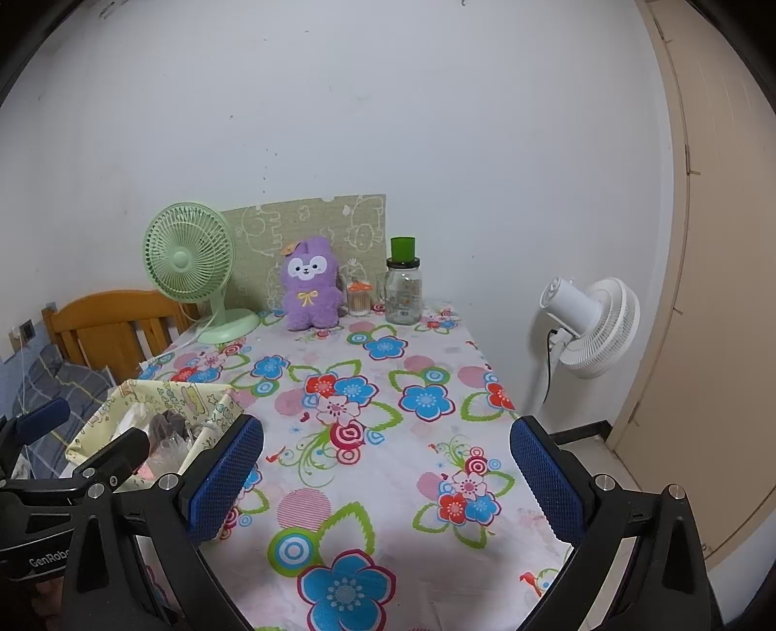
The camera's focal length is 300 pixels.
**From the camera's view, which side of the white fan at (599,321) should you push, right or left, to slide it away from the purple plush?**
Left.

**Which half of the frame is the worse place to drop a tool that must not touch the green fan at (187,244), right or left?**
Left.

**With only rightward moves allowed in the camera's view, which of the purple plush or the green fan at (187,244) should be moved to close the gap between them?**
The green fan.

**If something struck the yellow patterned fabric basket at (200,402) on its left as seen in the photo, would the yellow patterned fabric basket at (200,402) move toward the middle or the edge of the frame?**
The middle.

